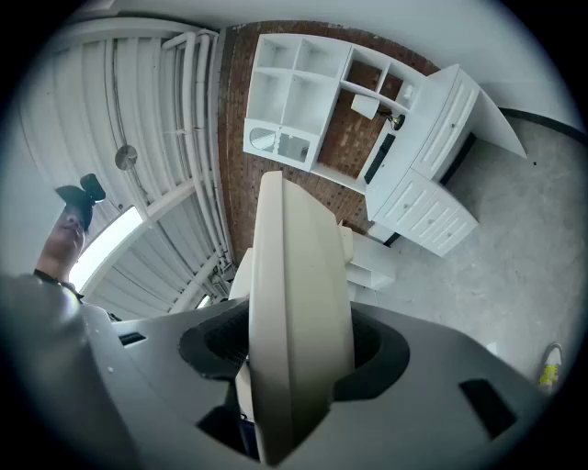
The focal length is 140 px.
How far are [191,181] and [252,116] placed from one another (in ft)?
4.36

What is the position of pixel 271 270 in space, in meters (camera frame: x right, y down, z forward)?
(-0.012, 0.020, 0.073)

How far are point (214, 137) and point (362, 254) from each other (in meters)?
2.28

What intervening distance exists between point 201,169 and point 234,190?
571mm

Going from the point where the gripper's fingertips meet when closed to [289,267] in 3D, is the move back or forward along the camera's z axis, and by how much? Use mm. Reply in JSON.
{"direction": "back", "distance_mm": 31}

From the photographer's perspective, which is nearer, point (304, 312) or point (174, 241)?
point (304, 312)

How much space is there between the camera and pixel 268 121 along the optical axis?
940mm

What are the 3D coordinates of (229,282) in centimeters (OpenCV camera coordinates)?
(-175.3, 132.2, 347.2)

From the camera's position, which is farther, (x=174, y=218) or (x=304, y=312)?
(x=174, y=218)

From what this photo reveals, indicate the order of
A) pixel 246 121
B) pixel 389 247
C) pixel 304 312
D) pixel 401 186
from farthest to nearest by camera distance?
pixel 389 247, pixel 246 121, pixel 401 186, pixel 304 312

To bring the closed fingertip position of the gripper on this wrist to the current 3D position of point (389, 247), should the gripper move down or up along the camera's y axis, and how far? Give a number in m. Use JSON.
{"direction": "down", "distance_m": 0.123}

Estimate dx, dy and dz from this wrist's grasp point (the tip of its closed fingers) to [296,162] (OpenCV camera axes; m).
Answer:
(0.029, -0.657, 0.998)

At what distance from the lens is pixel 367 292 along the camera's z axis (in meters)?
1.78

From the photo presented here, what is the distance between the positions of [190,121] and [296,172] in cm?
124.8

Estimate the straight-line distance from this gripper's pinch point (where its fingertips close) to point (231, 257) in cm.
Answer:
359.1

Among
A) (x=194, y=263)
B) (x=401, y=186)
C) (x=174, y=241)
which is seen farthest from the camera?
(x=194, y=263)

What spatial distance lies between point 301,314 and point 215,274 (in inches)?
166.90

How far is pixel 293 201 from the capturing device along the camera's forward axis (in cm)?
9.8

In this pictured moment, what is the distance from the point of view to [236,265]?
3922 mm

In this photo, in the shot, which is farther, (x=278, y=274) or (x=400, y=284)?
(x=400, y=284)

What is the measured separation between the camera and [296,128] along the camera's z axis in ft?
3.09

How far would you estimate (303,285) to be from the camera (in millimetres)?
72

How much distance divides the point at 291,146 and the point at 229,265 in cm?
331.1

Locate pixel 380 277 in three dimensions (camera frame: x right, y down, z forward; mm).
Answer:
(1009, 509, 1416)

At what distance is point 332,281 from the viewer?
0.251ft

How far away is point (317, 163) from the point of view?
4.438 ft

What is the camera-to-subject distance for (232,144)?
1.47 meters
